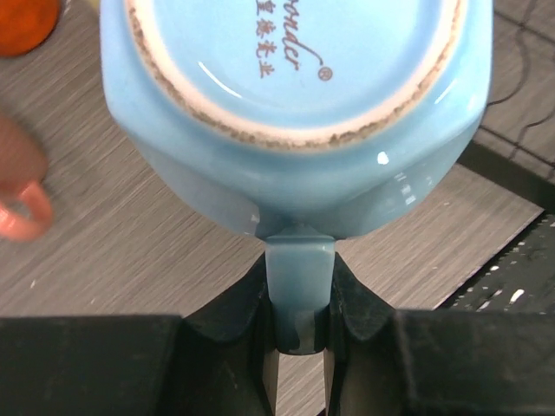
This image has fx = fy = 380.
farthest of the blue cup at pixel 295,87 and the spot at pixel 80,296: spot at pixel 80,296
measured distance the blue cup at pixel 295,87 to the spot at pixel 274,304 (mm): 60
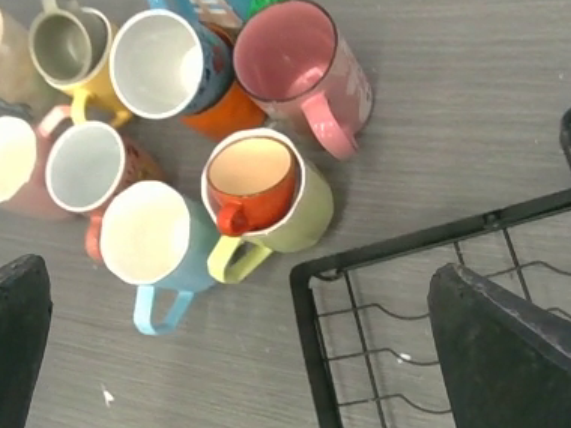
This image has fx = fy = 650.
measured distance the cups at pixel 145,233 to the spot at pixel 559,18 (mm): 382
